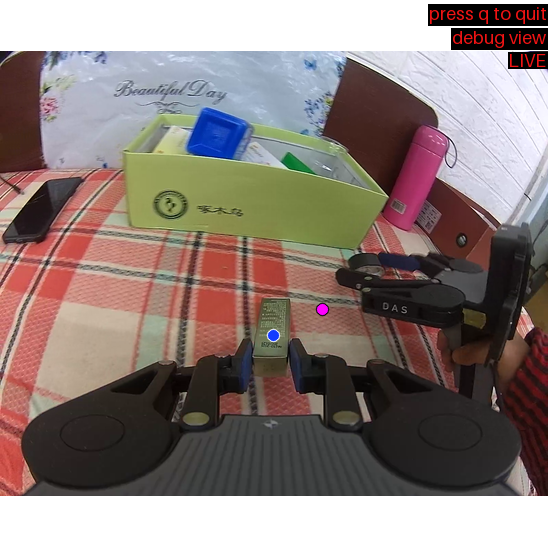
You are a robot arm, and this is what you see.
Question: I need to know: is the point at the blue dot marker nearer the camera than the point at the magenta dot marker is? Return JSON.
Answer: {"answer": true}

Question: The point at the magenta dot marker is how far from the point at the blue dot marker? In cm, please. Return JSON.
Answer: {"answer_cm": 10.3}

